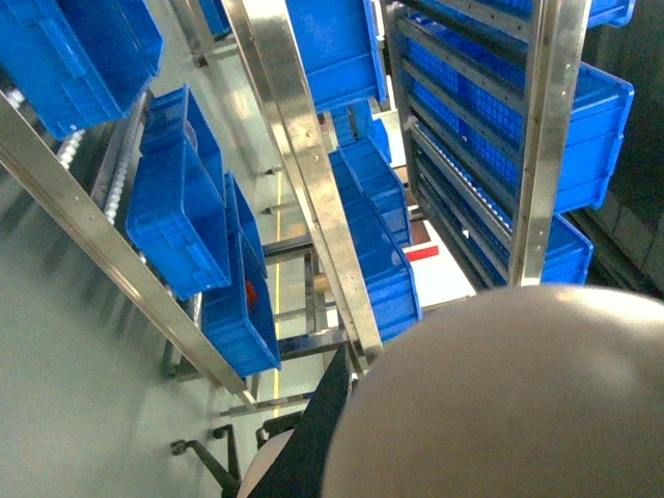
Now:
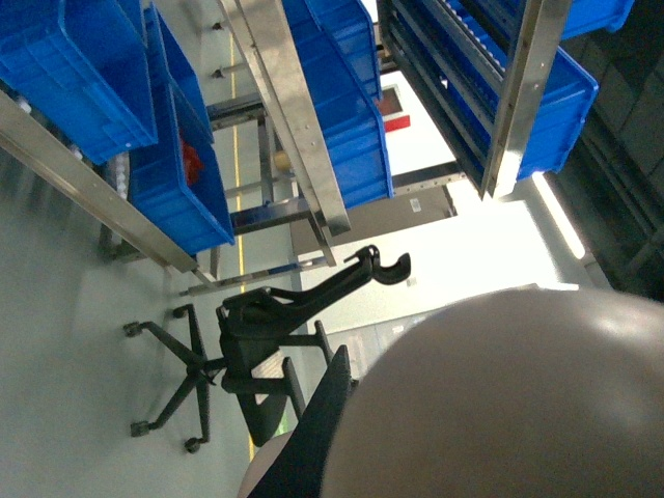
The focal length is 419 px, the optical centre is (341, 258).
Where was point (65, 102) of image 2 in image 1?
[170, 255]
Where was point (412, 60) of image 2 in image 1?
[437, 213]
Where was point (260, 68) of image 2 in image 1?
[320, 237]
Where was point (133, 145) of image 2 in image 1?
[212, 286]
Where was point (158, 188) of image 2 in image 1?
[225, 320]
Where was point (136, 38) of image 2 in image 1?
[219, 201]
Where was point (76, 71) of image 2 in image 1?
[183, 235]
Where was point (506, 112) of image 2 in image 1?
[517, 266]
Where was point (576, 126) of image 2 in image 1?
[581, 274]
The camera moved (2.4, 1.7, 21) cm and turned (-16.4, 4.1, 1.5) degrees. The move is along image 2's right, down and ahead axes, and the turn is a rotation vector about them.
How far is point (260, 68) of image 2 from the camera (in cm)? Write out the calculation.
Same point in image 1: (320, 237)
Lens distortion: small
Without the rotation = (320, 237) rotated by (16.4, -4.1, -1.5) degrees = (285, 112)
Disparity in y = 112 - 68 = 44 px
Pixels from centre = 112 - 258 = -146 px
Depth = (focal length * move down - pixels from centre * move ahead) / disparity = (419 * 1.7 - (-146) * 21) / 44 = (712.3 - (-3066)) / 44 = 3778.3 / 44 = 85.9 cm
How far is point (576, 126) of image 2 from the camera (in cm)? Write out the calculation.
Same point in image 1: (581, 274)
Lens distortion: small
Without the rotation = (581, 274) rotated by (16.4, -4.1, -1.5) degrees = (548, 148)
Disparity in x = 548 - 576 = -28 px
Pixels from centre = 548 - 341 = 207 px
Depth = (focal length * move right - pixels from centre * move ahead) / disparity = (419 * 2.4 - 207 * 21) / (-28) = (1005.6 - 4347) / (-28) = -3341.4 / (-28) = 119.3 cm
